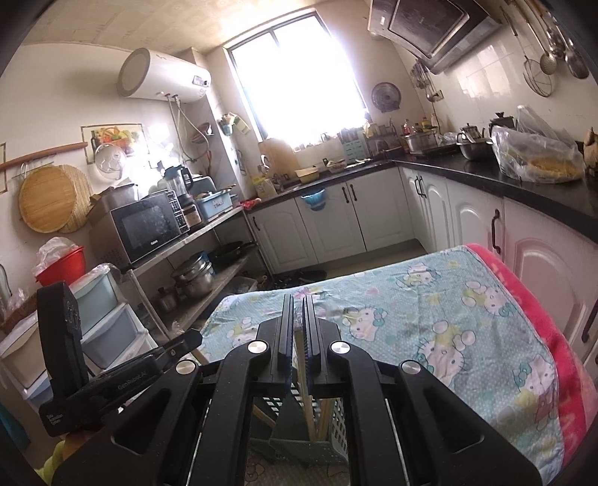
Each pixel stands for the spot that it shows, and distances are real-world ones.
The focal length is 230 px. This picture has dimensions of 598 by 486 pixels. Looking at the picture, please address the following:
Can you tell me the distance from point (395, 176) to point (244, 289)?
1.342 m

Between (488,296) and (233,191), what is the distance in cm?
200.7

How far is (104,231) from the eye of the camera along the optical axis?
0.784m

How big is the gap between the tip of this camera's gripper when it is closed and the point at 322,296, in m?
0.453

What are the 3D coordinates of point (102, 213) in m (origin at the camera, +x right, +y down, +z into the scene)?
(-0.892, -0.150, 0.764)

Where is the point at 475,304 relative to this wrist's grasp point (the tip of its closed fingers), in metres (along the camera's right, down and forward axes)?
(0.329, 0.072, 0.190)

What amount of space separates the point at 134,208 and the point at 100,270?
1.184 feet

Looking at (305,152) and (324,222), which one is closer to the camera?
(324,222)

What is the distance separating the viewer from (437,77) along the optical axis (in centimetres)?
112.0

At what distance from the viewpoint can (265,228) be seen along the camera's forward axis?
6.193 feet

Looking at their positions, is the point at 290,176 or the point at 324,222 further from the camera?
the point at 290,176

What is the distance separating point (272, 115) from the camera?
2.133m

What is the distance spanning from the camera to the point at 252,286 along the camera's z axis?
61.68 inches

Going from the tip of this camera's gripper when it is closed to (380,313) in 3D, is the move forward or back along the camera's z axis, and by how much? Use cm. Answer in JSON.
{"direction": "forward", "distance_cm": 29.6}

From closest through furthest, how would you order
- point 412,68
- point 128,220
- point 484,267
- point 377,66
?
point 484,267 < point 128,220 < point 412,68 < point 377,66

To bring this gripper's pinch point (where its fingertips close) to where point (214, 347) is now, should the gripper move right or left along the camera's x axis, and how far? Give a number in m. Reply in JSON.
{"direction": "left", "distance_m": 0.209}

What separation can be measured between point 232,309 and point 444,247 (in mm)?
1011

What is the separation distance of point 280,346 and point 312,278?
1.797 m

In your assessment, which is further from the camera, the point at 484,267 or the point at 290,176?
the point at 290,176

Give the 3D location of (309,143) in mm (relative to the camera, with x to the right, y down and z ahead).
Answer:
(127, -1026, 2146)

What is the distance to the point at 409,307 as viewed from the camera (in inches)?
15.89

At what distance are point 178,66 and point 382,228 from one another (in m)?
2.130

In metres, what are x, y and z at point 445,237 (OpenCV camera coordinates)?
(0.719, -0.039, 0.947)

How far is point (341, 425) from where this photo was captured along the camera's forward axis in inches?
6.89

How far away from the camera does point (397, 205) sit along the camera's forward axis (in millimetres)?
1592

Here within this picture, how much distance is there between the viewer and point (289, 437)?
172 mm

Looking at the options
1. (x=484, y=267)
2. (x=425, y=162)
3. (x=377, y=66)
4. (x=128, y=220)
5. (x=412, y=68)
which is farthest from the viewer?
(x=377, y=66)
